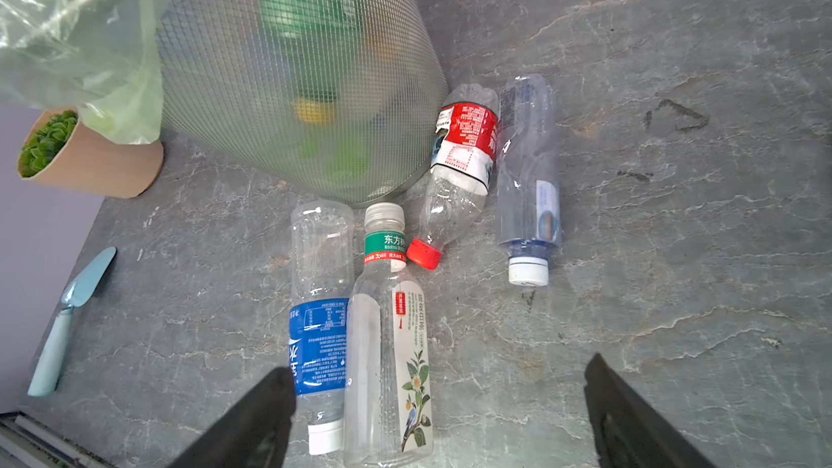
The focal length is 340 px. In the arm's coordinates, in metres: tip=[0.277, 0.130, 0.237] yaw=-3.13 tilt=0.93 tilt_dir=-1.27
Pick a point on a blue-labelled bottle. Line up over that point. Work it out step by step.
Blue-labelled bottle: pixel (319, 314)
Where the gripper would land: (532, 359)
Gap right in the image ≈ -0.177 m
Gap up in the image ≈ 0.035 m
Image right, in the arm's axes = (cos(yaw), sin(yaw)) = (cos(-3.13), sin(-3.13)) = (-1.000, -0.012)
Image up, in the arm's axes = (-sin(yaw), cos(yaw)) = (0.012, -1.000)
Move = gap right × image right + gap up × image up = -0.177 × (-1.000, -0.012) + 0.035 × (0.012, -1.000) = (0.177, -0.033) m
Target = tip + move = (0.277, 0.130) + (0.177, -0.033) = (0.454, 0.097) m
Distance to move = √(0.177² + (-0.033)²) = 0.180 m
Lined up before the move (within 0.02 m)? 0.180 ≥ 0.02, so no
